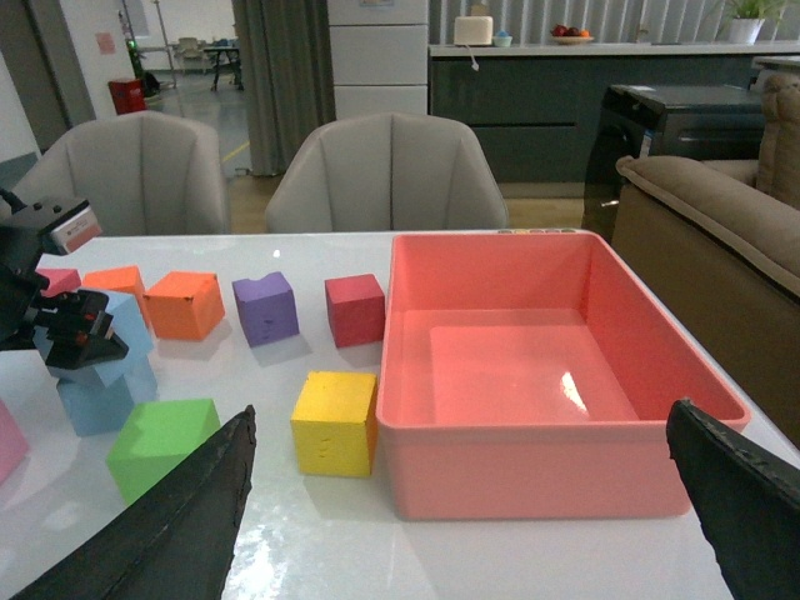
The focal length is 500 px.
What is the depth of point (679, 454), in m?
0.096
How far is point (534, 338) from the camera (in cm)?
57.8
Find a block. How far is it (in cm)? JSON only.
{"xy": [334, 425], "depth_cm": 38.1}
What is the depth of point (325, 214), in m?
1.056
